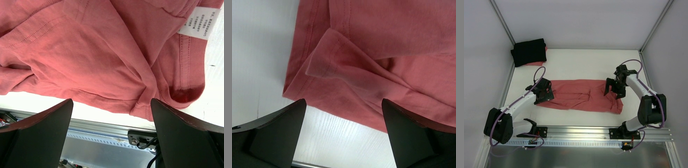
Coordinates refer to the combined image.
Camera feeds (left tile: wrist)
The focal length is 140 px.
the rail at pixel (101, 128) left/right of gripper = left
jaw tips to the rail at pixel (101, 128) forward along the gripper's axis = 6.1 centimeters
